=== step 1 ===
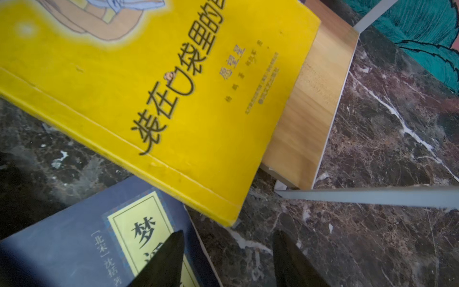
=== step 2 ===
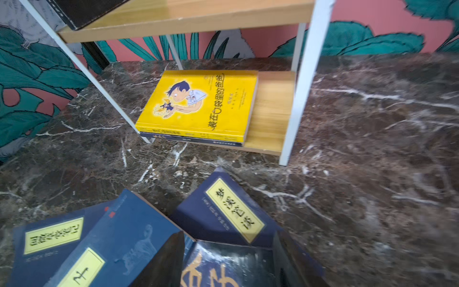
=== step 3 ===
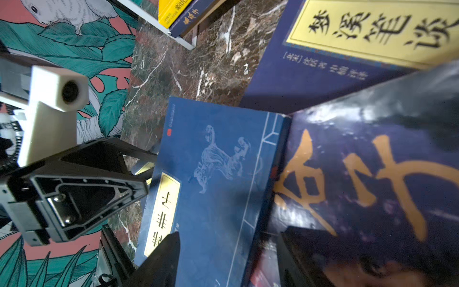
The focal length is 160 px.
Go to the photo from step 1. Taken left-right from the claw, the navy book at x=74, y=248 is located 8.7 cm to the left.
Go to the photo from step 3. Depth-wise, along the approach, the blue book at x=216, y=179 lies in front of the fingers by 3.9 cm.
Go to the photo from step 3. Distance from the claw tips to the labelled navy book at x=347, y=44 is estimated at 13.3 cm.
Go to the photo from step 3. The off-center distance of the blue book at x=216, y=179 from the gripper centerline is 0.7 cm to the left.
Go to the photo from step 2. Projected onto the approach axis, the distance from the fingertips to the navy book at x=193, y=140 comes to 19.9 cm.
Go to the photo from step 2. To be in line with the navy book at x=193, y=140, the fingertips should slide 5.6 cm to the left.
